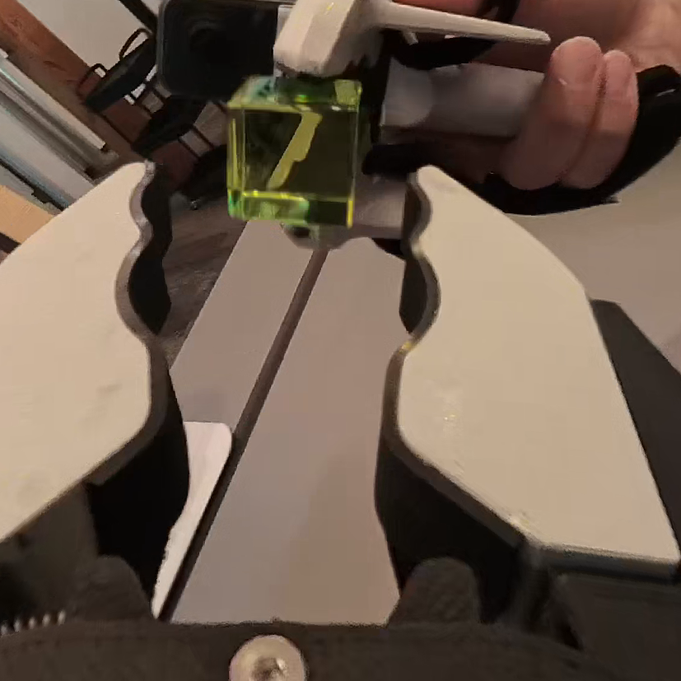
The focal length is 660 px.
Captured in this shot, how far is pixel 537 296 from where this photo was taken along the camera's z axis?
3.78 inches

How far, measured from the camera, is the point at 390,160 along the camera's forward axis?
0.204 meters

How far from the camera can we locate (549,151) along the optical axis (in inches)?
8.08

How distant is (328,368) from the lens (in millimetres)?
538

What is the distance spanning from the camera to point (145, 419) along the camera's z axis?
2.98 inches

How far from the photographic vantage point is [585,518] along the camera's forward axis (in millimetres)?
72
